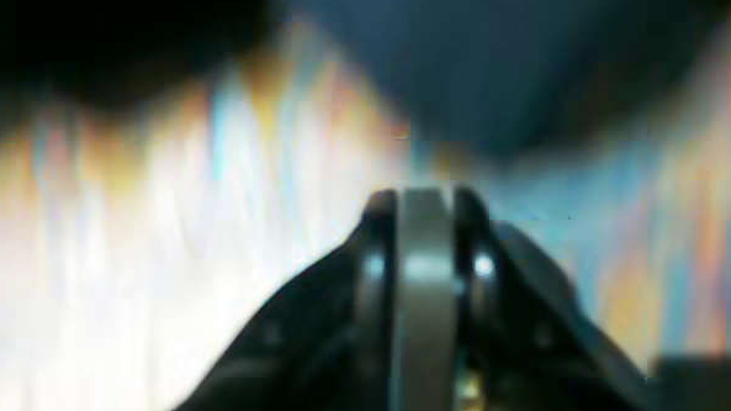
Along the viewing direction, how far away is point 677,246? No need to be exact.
Around 5 inches.

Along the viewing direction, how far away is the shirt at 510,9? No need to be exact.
Around 5 inches.

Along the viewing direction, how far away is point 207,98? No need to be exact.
Around 6 inches.

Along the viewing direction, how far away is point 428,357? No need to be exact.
Around 4 inches.

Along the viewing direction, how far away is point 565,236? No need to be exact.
Around 5 inches.

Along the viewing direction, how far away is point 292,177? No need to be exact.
Around 6 inches.

